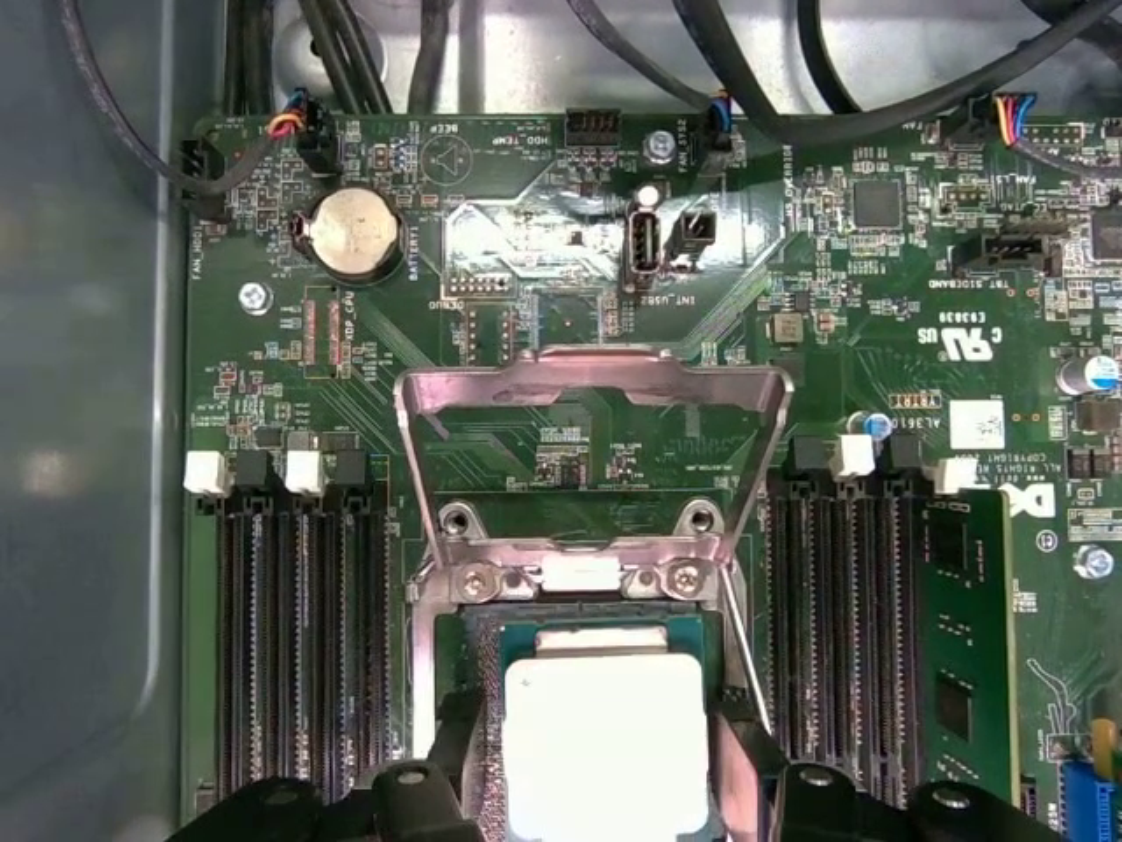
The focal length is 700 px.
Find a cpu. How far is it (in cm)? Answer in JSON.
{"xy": [605, 746], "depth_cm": 12.8}
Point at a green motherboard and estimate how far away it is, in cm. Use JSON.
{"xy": [353, 376], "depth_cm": 16.0}
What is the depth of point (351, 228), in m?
0.156
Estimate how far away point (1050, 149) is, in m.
0.166
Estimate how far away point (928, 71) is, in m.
0.180
